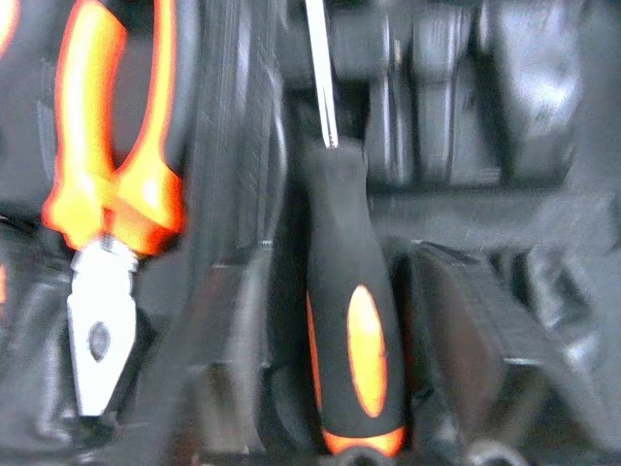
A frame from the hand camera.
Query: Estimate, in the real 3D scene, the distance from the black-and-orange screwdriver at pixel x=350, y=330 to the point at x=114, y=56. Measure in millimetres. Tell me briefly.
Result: That's roughly 117 millimetres.
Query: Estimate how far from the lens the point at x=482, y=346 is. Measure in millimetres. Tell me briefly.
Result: About 60 millimetres.
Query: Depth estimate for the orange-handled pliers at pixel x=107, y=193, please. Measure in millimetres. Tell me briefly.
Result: 111 millimetres.
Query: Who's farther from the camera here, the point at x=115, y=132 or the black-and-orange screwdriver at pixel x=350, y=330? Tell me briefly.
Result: I think the point at x=115, y=132.
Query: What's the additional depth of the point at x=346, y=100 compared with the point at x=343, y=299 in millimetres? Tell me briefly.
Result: It's 25 millimetres deeper.
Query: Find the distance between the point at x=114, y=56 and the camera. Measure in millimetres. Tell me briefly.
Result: 126 millimetres.
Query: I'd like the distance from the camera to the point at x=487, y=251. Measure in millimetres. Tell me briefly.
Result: Roughly 100 millimetres from the viewpoint.
